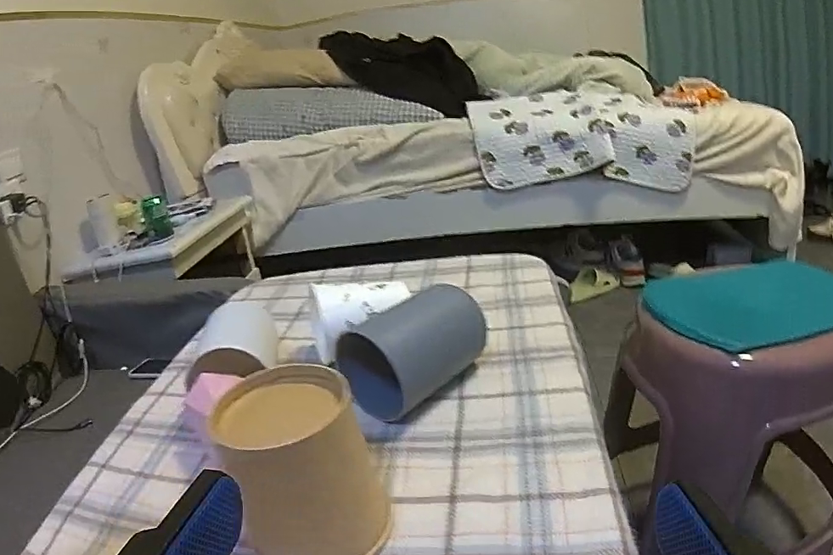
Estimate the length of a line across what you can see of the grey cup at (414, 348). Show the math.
Physical size ≈ 6.6 cm
Endpoints: (390, 308), (438, 388)
Apparent size = √((438 - 390)² + (388 - 308)²) = 93 px
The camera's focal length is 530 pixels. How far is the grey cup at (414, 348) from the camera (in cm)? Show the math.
Distance = focal length · physical size / apparent size = 530 · 6.6 / 93 = 37.6 cm
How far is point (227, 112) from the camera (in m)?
1.677
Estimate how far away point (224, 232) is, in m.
1.358
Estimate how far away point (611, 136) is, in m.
1.422
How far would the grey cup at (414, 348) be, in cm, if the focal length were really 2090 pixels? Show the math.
Distance = focal length · physical size / apparent size = 2090 · 6.6 / 93 = 148.3 cm
